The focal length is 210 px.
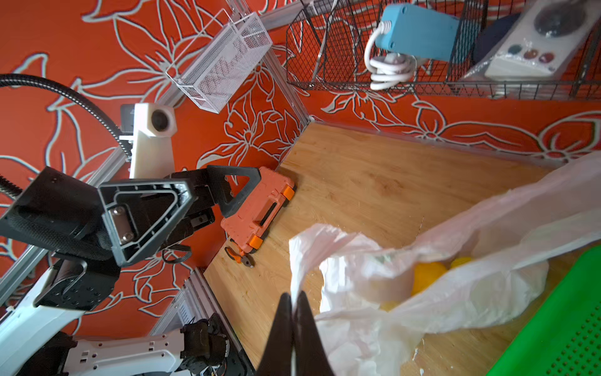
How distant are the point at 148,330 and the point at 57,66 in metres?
0.799

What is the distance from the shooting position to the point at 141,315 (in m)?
0.733

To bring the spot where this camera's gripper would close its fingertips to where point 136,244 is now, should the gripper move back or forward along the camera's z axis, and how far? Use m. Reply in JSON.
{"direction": "forward", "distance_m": 0.076}

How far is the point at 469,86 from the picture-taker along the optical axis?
27.0 centimetres

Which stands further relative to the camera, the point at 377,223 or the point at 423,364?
the point at 377,223

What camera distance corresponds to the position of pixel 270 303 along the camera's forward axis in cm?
58.8

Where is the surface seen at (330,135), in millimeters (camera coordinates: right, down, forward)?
(140, -171, 812)

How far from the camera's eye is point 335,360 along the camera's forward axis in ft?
0.641

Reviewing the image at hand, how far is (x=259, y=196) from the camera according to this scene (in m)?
0.748

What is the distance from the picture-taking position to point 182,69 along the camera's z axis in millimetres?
604

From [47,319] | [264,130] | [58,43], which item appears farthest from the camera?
[264,130]

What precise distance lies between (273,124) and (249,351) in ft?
2.336

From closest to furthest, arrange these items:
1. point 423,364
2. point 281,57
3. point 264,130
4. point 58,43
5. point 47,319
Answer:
point 47,319, point 423,364, point 58,43, point 281,57, point 264,130

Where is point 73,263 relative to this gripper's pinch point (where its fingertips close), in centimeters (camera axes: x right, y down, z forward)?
(-24.6, 3.2, 13.7)

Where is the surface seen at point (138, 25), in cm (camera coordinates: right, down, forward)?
(-38.5, -36.4, 51.9)

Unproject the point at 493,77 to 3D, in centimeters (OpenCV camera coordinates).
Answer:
(24.7, -12.2, 25.9)

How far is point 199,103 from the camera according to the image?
0.569 metres

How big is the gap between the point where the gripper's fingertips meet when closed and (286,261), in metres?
0.560

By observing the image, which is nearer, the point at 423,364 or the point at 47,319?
the point at 47,319

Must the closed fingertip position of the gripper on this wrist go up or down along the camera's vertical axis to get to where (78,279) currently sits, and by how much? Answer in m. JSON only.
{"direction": "down", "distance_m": 0.050}

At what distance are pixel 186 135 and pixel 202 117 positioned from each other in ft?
0.245

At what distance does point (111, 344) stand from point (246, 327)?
0.970ft

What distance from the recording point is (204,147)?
71.3cm

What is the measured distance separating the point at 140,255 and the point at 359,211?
20.55 inches

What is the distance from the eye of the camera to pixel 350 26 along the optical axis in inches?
18.70

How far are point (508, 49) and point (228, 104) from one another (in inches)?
27.00

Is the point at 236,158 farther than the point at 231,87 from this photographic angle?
Yes
